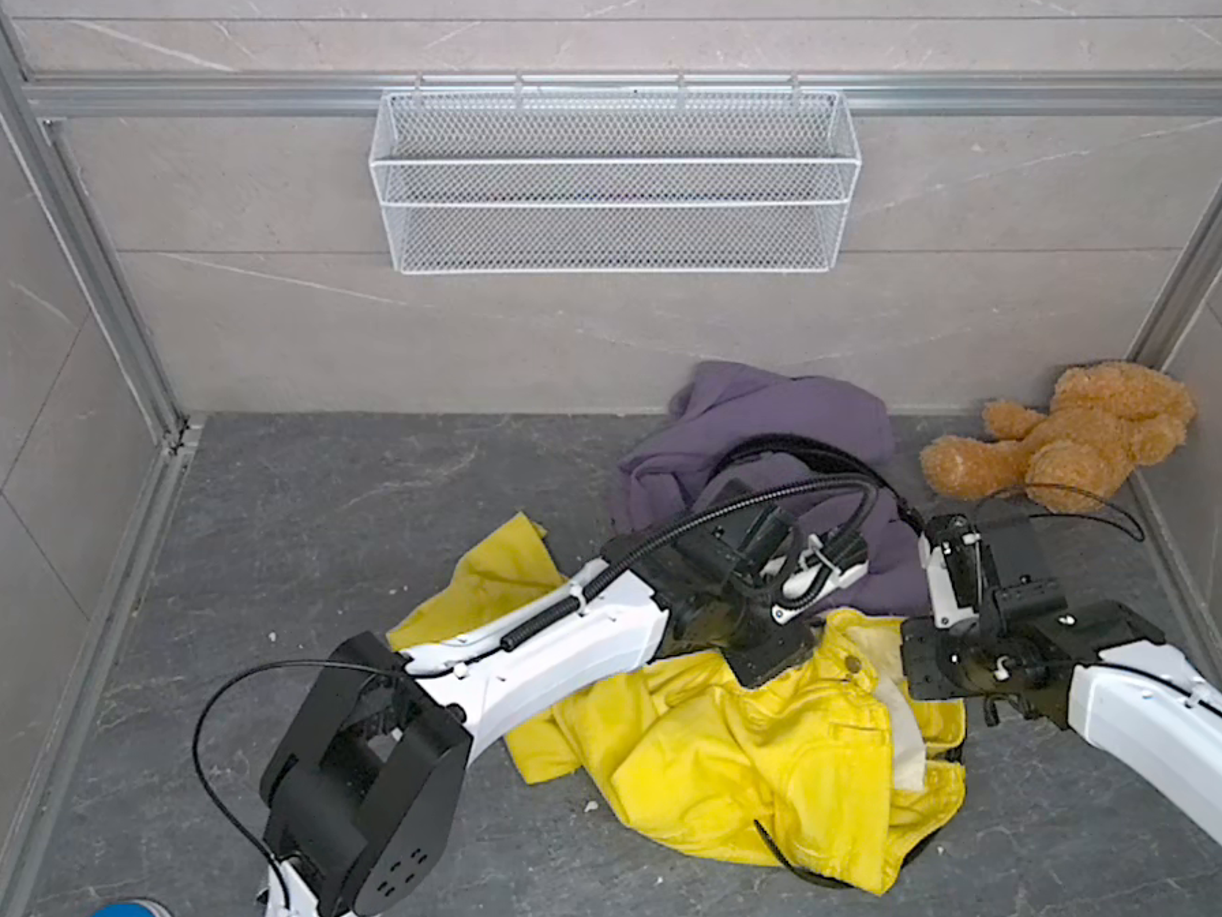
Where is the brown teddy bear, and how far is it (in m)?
(1102, 425), 1.109 m
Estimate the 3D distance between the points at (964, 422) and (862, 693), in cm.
50.6
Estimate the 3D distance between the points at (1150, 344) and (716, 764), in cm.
74.3
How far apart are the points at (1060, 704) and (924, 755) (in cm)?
27.8
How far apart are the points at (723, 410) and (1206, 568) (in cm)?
56.7
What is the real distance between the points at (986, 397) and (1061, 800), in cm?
51.5
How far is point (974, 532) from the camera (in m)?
0.698
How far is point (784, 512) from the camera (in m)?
0.720
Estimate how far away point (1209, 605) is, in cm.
111.8
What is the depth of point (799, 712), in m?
0.891
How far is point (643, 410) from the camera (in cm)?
126.1
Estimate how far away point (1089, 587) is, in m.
1.078
